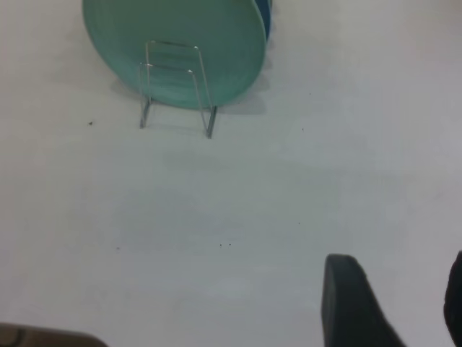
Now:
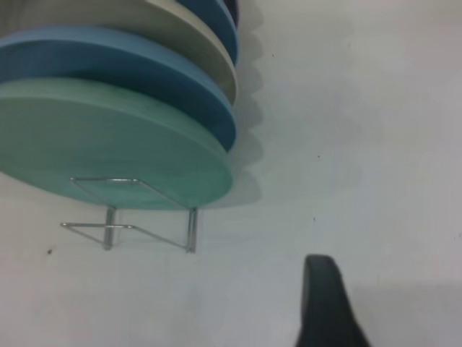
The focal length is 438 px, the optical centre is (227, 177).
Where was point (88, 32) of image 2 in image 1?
out of view
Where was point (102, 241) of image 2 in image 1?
[138, 121]
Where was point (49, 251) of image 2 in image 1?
[90, 123]
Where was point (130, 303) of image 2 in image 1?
[154, 164]
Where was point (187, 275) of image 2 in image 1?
[203, 152]
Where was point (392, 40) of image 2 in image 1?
[367, 37]
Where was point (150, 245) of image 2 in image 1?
[176, 130]
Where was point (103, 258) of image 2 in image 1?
[136, 133]
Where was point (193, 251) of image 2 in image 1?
[210, 137]
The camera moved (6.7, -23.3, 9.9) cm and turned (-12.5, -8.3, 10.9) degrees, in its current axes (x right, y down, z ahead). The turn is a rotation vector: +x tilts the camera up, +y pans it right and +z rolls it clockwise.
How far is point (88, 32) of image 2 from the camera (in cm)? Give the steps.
In image 1: out of view, so can't triangulate
Depth ~ 26.4 cm
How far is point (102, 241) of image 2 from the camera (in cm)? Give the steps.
In image 1: (138, 121)
Lens distortion: small
With the camera's turn undone = (138, 121) rotated by (12.5, 8.3, -10.9) degrees = (181, 35)
Shift in y = 35 - 241 = -206 px
Pixels from centre = 35 - 177 = -142 px
Depth = (focal length * move down - pixels from centre * move ahead) / shift = (438 * (-23.3) - (-142) * 9.9) / (-206) = (-10205.4 - (-1405.8)) / (-206) = -8799.6 / (-206) = 42.7 cm
